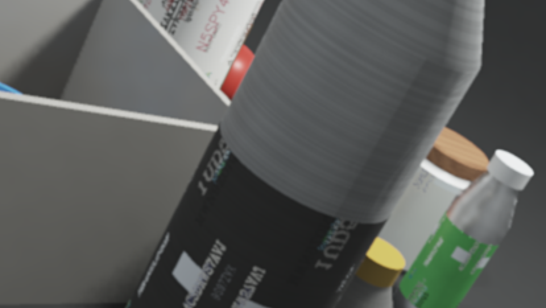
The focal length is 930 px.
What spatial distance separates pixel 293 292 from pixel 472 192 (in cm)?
28.8

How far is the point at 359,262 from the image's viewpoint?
420 mm

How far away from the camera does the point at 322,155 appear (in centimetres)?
37.7

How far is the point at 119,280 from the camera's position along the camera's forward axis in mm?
534

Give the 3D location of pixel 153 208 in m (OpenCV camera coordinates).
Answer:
(-0.065, 0.030, 0.515)

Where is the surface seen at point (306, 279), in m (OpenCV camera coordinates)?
(0.015, 0.054, 0.402)

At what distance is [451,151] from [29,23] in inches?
12.70

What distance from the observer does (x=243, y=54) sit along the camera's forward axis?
86.6 centimetres

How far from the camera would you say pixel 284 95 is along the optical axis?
0.38m

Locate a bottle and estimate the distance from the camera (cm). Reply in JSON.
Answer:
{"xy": [302, 173], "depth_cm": 38.1}

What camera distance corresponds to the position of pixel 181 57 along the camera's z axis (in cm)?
58.5

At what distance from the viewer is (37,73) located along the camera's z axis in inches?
26.14

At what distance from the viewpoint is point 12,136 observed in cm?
43.9
